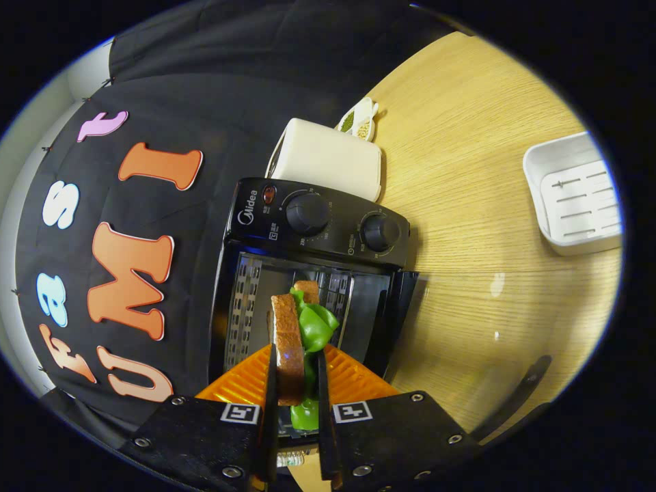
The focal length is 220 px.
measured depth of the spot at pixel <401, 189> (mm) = 264
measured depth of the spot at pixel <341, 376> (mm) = 95
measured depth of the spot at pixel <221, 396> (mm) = 67
